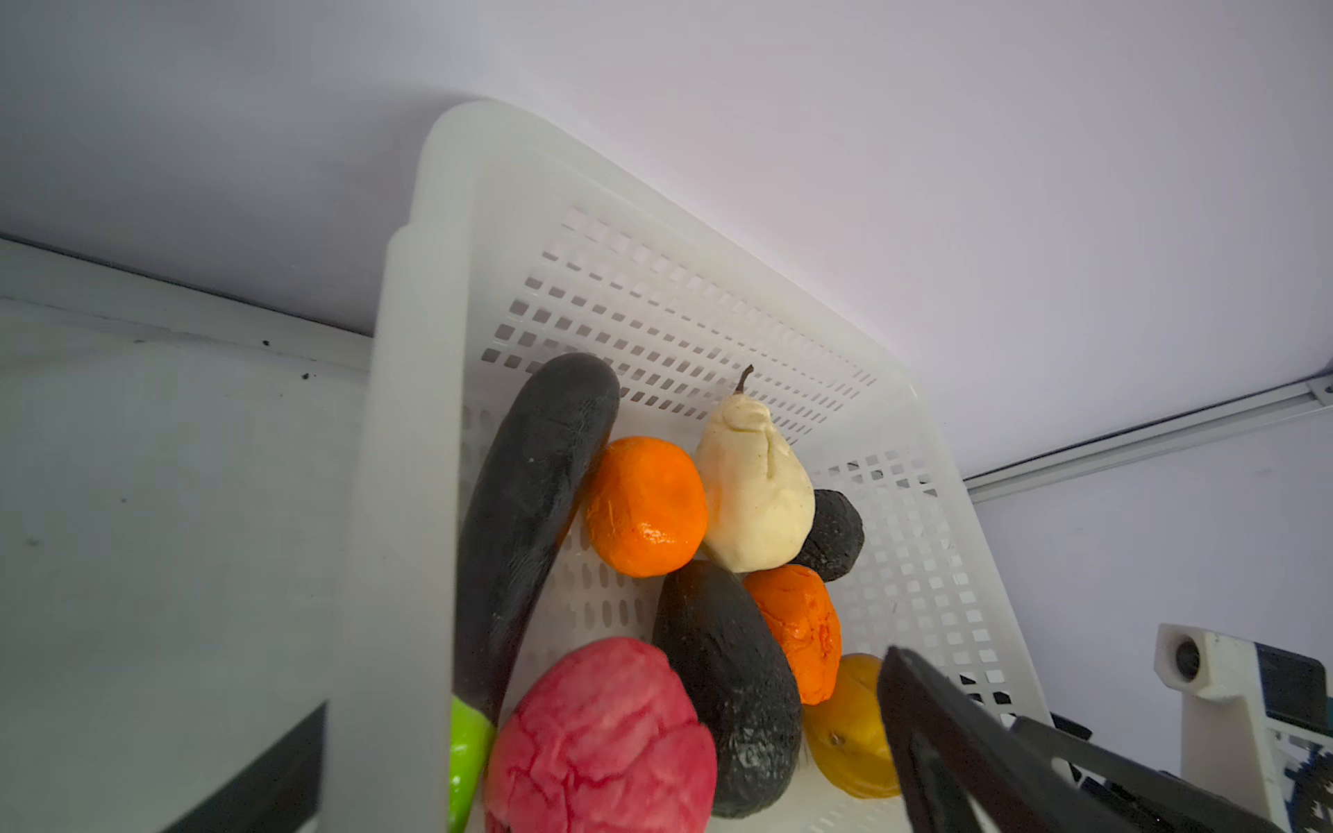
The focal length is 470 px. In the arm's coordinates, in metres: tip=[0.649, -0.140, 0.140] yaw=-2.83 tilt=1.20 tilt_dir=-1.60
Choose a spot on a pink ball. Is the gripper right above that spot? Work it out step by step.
Pink ball: at (604, 756)
Where the gripper would land: (493, 709)
Error right in the picture ~ 0.024 m
Error up in the picture ~ -0.011 m
Picture right, in the arm's axes = (cos(yaw), sin(yaw)) = (cos(-2.83), sin(-2.83)) = (-0.952, -0.307)
Picture up, in the arm's axes = (-sin(yaw), cos(yaw)) = (0.307, -0.952)
Move = error right * picture right + error up * picture up = 0.024 * (-0.952, -0.307) + (-0.011) * (0.307, -0.952) = (-0.026, 0.003) m
New position = tip + move = (0.649, -0.140) + (-0.026, 0.003) = (0.623, -0.137) m
Length of the move = sqrt((-0.026)**2 + 0.003**2) = 0.026 m
Lined up (within 0.02 m)? 0.026 >= 0.02, so no
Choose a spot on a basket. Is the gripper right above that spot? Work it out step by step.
Basket: at (543, 258)
Where the gripper would land: (493, 709)
Error right in the picture ~ -0.026 m, after correcting for the viewing angle (in raw pixels, the point is right of the landing spot)
Error up in the picture ~ 0.132 m
Picture right, in the arm's axes = (cos(yaw), sin(yaw)) = (cos(-2.83), sin(-2.83)) = (-0.952, -0.307)
Picture up, in the arm's axes = (-sin(yaw), cos(yaw)) = (0.307, -0.952)
Move = error right * picture right + error up * picture up = -0.026 * (-0.952, -0.307) + 0.132 * (0.307, -0.952) = (0.065, -0.118) m
New position = tip + move = (0.649, -0.140) + (0.065, -0.118) = (0.714, -0.258) m
Length of the move = sqrt(0.065**2 + (-0.118)**2) = 0.135 m
Lined up (within 0.02 m)? 0.135 >= 0.02, so no
